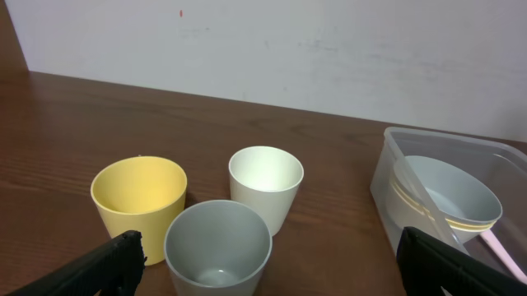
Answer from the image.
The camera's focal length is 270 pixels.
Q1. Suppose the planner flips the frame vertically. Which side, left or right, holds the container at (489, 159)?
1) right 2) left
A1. 1)

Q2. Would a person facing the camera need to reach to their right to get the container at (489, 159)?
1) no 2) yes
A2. 1)

